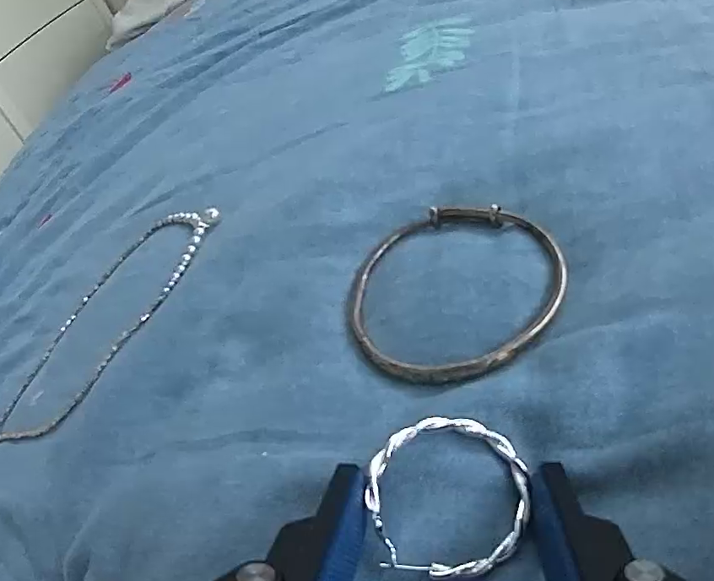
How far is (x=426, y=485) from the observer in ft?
0.394

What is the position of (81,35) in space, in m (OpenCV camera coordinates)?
(-0.986, -0.884, 1.457)

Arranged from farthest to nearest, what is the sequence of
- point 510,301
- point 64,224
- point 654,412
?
point 64,224 > point 510,301 > point 654,412

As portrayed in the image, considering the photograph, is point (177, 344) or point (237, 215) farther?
point (237, 215)

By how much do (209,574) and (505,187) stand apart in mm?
162

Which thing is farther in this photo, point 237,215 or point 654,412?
point 237,215

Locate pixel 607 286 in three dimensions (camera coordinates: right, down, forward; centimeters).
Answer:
(7.2, -0.2, 13.7)

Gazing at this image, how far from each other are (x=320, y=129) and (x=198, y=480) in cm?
18.7

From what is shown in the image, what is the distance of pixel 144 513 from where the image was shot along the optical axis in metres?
0.151

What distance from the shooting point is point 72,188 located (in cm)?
41.3

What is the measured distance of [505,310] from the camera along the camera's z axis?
148 millimetres

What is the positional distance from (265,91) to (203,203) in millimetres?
122

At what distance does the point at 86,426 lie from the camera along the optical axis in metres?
0.193

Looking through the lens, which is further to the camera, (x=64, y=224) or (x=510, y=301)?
(x=64, y=224)

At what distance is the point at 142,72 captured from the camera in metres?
0.631

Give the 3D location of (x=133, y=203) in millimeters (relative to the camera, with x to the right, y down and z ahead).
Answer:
(-146, -58, 313)

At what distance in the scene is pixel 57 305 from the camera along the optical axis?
0.276 meters

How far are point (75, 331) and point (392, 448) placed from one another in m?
0.197

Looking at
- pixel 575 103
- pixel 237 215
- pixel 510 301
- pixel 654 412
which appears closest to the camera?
pixel 654 412

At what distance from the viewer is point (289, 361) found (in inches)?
6.62

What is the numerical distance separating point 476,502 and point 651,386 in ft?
0.171

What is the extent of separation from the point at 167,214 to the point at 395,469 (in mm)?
208

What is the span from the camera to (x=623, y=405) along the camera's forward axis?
11.1 cm
